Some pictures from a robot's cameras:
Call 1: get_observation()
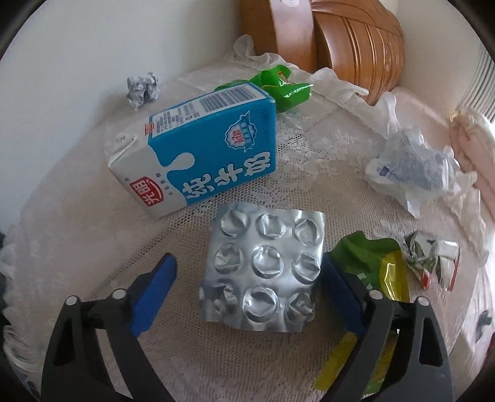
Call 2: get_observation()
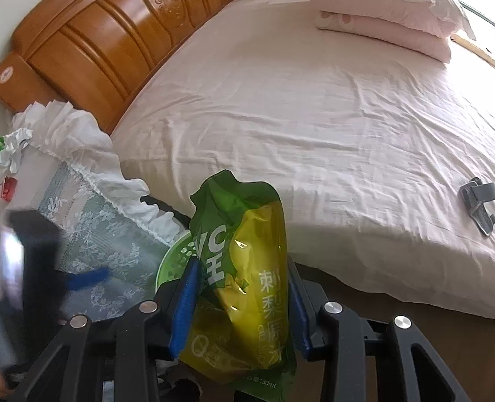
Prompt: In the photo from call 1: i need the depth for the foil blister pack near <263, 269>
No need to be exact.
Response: Roughly 91mm from the viewpoint.

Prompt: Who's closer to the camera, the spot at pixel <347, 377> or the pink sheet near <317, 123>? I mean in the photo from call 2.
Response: The spot at pixel <347, 377> is nearer the lens.

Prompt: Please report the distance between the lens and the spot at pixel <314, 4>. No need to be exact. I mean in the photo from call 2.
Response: Approximately 712mm.

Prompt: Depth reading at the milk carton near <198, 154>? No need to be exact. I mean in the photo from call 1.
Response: Roughly 108mm.

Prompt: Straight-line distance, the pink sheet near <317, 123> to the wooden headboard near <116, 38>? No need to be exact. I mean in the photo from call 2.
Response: Roughly 763mm in a straight line.

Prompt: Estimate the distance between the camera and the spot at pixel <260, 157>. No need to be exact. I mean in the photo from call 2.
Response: Looks like 571mm.

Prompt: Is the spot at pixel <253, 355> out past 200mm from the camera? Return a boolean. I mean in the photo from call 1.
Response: False

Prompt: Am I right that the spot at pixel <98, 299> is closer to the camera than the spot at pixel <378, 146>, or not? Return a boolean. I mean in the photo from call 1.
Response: True

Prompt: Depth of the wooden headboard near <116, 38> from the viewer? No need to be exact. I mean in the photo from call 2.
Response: Roughly 617mm from the viewpoint.

